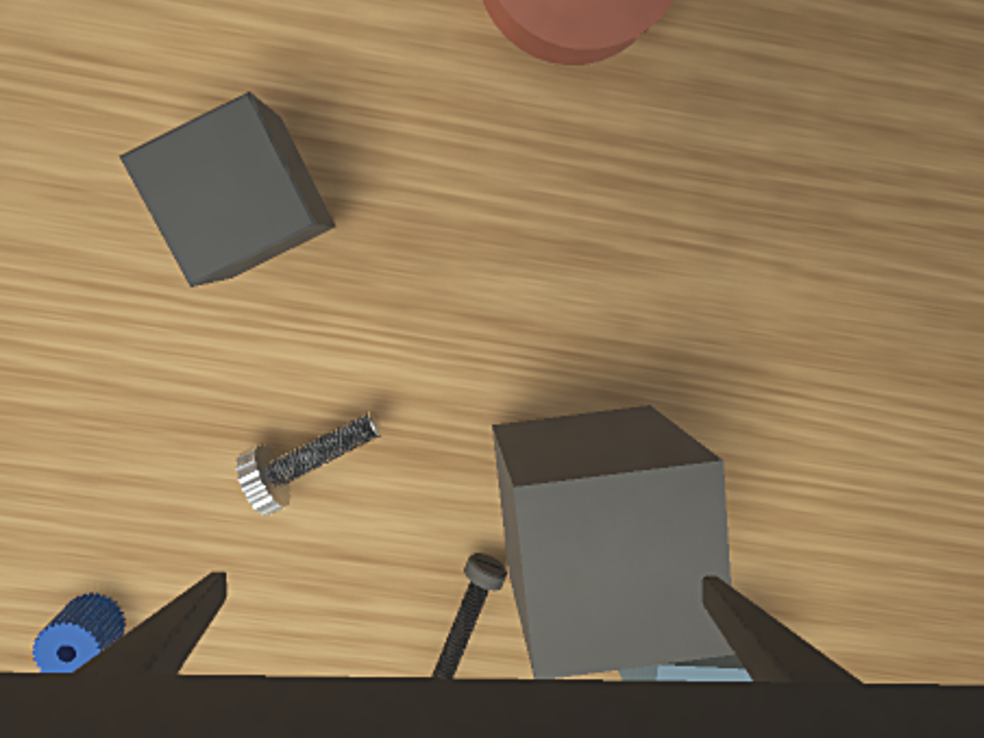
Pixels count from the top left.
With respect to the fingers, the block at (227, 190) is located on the left.
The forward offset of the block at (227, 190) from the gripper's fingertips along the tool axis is 8 cm.
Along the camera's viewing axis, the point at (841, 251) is 23 cm out.
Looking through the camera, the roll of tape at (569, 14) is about 20 cm away.
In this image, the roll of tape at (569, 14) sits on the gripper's right.
